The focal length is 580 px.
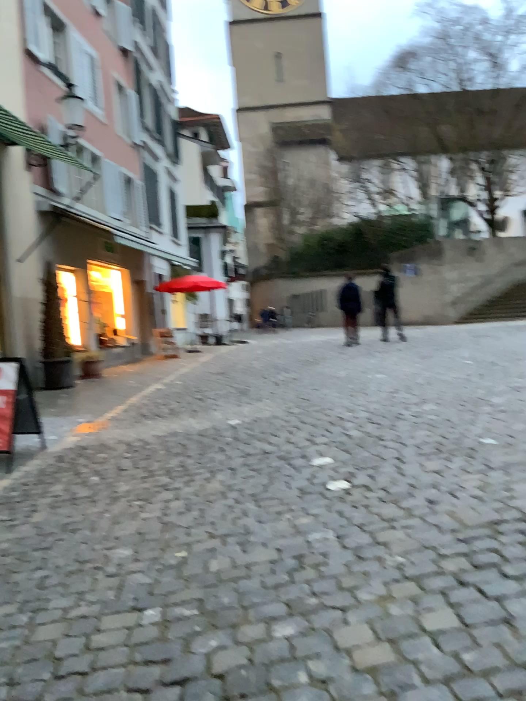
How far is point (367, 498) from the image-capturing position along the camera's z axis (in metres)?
3.44

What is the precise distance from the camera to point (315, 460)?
14.1ft

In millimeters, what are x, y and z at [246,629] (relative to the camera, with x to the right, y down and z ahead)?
(-60, 1139, 2301)

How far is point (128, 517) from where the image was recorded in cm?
368

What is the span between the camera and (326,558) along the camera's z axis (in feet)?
9.11

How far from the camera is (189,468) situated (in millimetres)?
4531

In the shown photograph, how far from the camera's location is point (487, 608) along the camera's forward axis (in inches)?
87.3

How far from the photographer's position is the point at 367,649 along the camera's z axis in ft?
6.78

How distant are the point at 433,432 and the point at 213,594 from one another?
99.6 inches

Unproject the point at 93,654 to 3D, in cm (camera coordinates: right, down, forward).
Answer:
(-67, 123, 229)

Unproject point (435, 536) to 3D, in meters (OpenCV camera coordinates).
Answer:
(0.85, 0.95, 2.85)

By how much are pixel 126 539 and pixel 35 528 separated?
29.0 inches

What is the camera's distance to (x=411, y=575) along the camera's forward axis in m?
2.53

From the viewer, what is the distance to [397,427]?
486 centimetres

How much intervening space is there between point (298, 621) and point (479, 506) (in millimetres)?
1326
